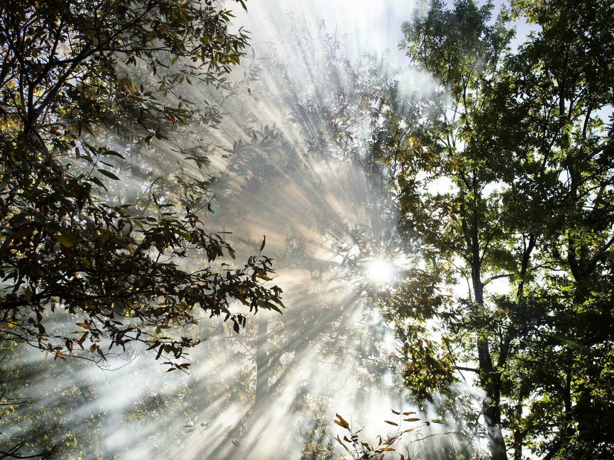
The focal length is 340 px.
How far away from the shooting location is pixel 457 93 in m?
12.1

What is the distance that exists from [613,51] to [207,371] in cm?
1857

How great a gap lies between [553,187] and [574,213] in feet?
5.50

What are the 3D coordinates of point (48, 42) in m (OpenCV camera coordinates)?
(-2.52, -1.83, 3.20)

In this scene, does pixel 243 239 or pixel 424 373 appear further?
pixel 243 239

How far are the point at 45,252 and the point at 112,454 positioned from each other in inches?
632

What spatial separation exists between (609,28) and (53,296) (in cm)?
1290

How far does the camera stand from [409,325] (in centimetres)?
757

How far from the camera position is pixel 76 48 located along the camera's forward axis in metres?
3.88

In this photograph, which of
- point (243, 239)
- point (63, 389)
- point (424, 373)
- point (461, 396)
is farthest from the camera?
point (63, 389)

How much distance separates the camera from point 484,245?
10.9 meters

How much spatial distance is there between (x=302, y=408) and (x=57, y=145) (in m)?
17.9

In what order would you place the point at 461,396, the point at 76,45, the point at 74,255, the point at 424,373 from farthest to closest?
1. the point at 461,396
2. the point at 424,373
3. the point at 76,45
4. the point at 74,255

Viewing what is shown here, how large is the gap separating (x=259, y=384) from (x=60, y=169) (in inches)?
399

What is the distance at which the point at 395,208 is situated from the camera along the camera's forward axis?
28.0ft

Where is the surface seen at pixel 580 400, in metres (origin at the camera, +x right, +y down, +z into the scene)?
(5.34, 3.34, 6.87)

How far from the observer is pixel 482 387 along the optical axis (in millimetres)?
9007

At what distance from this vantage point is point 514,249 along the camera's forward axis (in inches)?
447

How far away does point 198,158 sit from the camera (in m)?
3.96

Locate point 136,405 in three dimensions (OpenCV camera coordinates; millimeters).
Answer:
(-7895, 8144, 15249)

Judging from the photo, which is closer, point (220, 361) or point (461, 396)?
point (461, 396)

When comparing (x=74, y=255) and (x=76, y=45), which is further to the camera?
(x=76, y=45)

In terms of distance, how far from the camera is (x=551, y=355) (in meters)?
6.89
